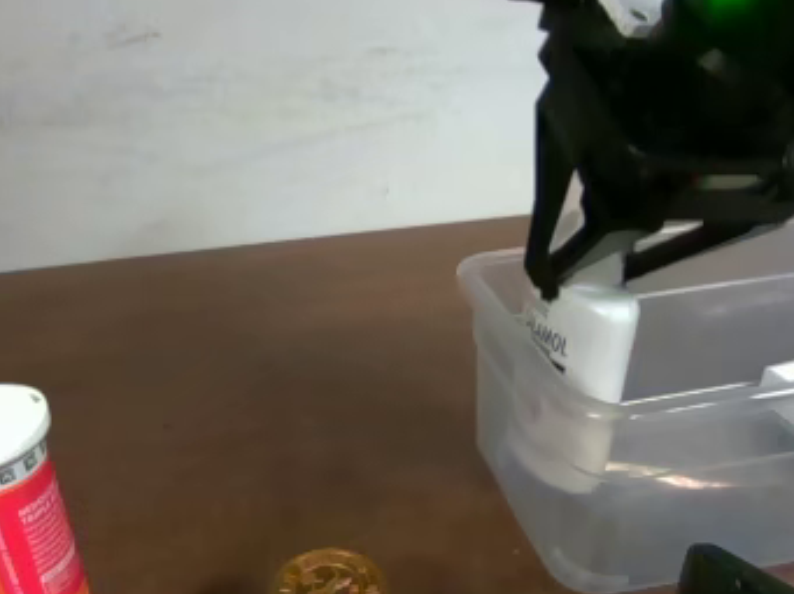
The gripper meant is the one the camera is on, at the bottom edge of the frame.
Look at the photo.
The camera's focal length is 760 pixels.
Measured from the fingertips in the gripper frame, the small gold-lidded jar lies 0.006 m to the right, 0.115 m down and 0.112 m forward.
